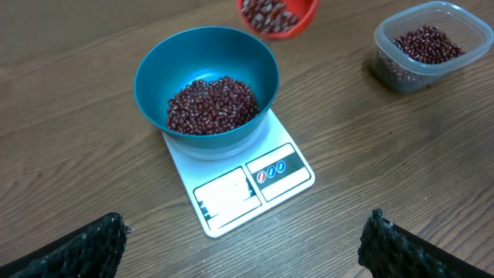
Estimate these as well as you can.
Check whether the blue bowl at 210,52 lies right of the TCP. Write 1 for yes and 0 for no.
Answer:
0
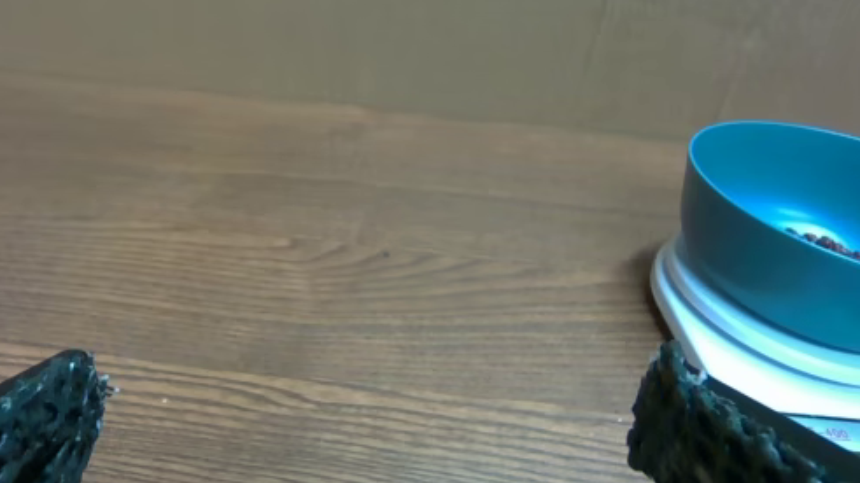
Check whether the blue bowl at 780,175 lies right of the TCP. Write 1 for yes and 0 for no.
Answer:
1
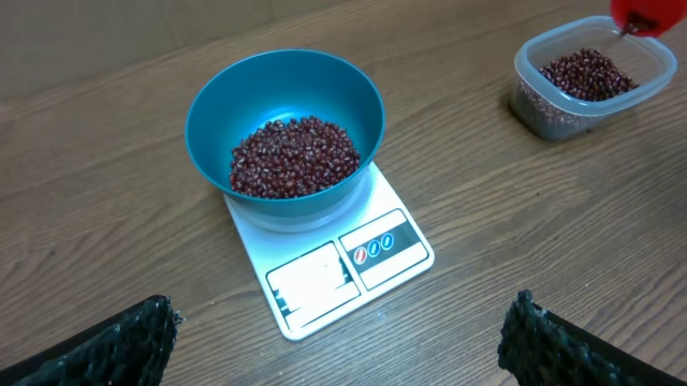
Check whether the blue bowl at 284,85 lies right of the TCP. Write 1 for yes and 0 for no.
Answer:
0
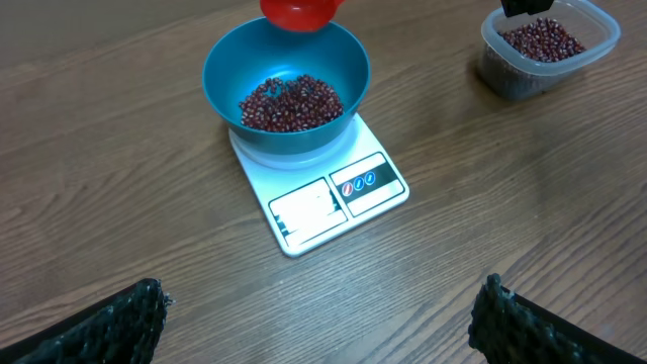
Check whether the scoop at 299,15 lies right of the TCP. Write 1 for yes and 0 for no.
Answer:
0
